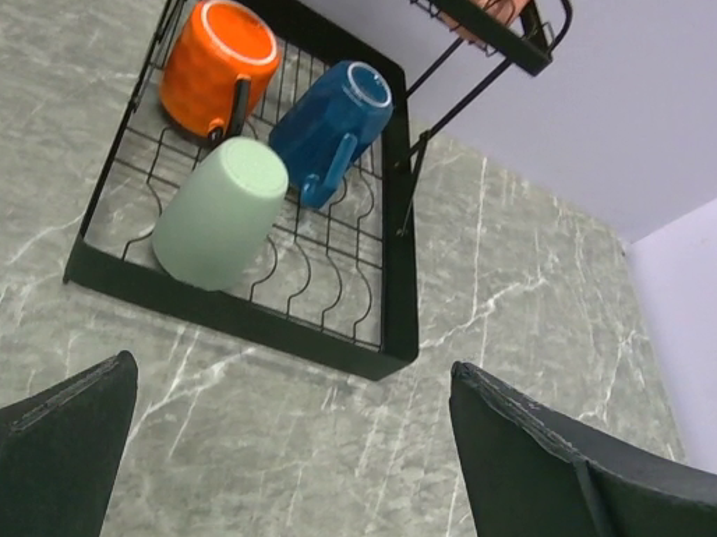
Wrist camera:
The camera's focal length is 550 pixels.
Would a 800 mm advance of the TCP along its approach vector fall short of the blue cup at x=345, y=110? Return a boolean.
false

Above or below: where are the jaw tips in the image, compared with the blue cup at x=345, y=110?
below

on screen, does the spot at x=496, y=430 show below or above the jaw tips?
below

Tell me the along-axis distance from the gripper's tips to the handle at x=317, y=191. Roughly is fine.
319 mm

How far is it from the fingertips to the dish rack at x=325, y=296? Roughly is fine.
385 mm

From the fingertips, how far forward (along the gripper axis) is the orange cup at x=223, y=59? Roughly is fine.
349 mm

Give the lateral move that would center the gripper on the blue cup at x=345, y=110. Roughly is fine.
29 mm to the right

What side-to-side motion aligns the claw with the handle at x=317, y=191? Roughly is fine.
5 mm to the right

